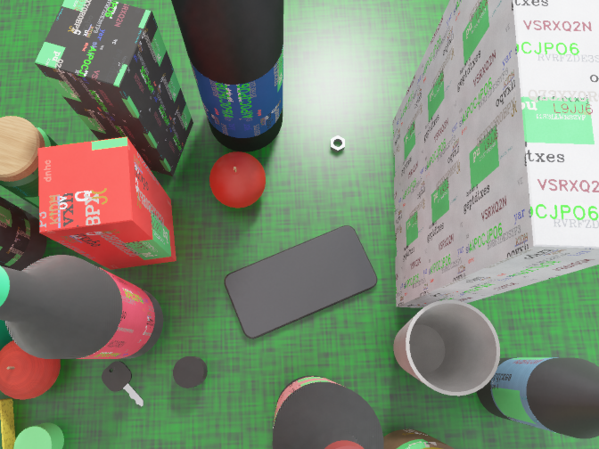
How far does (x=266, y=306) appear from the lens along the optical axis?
55.5cm

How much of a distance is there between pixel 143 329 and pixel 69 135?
0.881 feet

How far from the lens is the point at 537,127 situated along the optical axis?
27.7cm

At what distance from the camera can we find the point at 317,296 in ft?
1.837

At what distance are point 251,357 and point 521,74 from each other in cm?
38.4

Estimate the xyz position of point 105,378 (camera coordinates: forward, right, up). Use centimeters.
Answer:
(53.5, -20.2, -16.1)

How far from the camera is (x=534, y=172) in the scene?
27.1 cm

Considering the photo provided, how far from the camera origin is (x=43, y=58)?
40.0 centimetres

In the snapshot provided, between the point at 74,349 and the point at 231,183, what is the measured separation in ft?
0.780

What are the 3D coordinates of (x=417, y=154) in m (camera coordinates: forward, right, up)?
(0.498, 0.111, 0.066)

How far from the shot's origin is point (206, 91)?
1.601 feet

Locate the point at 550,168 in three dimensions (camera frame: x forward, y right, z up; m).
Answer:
(0.272, 0.127, 0.028)

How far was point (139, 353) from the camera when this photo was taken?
52.6 centimetres

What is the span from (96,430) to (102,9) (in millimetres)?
404

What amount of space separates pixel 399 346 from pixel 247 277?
0.570ft

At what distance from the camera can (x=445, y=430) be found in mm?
539

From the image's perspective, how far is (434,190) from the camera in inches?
17.23
